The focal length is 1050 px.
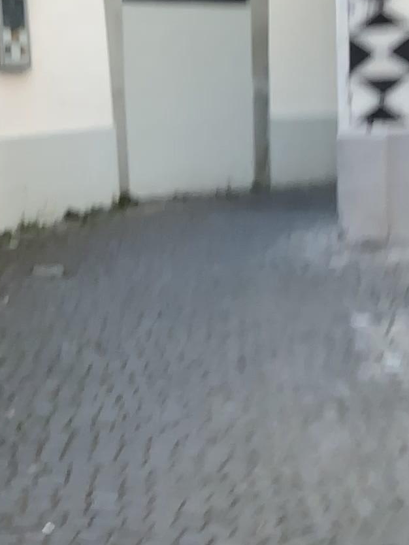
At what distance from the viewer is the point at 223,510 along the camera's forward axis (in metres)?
2.91

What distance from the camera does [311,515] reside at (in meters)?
2.91

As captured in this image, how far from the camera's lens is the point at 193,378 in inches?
159

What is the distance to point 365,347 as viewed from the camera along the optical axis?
441 cm

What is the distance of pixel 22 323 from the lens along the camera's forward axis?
185 inches
